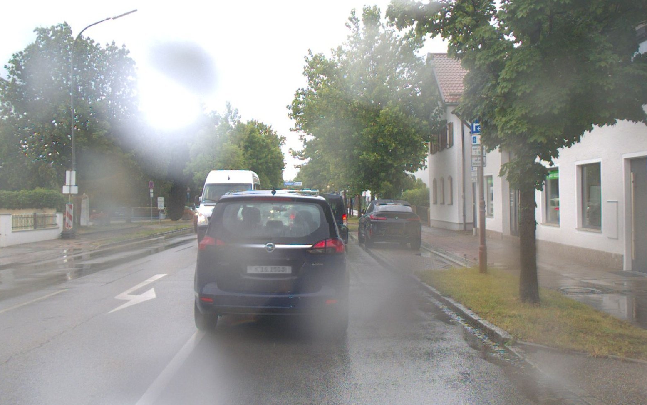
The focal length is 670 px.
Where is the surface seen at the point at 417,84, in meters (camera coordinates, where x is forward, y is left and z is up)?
(37.29, -5.20, 6.23)

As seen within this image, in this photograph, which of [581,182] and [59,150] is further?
[59,150]

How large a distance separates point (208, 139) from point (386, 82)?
79.3 feet

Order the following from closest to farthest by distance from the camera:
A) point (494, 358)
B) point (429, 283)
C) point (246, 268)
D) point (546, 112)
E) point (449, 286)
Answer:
point (246, 268) → point (546, 112) → point (449, 286) → point (429, 283) → point (494, 358)

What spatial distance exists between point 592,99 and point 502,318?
3092 millimetres

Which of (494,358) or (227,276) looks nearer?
(227,276)

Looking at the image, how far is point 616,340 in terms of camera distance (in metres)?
7.20

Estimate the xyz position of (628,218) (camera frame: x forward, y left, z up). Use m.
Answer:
(14.87, -6.73, -0.33)

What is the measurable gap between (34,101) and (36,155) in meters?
2.81

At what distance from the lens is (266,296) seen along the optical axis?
7130 mm

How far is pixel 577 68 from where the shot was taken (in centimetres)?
946

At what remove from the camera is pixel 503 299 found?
995 centimetres

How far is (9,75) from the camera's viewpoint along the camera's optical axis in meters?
36.7

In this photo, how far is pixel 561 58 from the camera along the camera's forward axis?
28.2 feet

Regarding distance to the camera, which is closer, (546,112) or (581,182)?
(546,112)

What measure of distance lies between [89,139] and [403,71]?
57.4ft

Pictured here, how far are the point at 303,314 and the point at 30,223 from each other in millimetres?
26575

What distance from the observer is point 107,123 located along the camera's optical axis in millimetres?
36107

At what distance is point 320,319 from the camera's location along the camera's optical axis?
761 cm

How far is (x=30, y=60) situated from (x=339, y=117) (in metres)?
18.3

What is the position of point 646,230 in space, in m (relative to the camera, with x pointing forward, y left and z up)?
(14.29, -6.83, -0.56)

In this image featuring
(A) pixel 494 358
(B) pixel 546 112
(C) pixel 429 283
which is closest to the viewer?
(B) pixel 546 112

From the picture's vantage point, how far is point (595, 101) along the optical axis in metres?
8.79
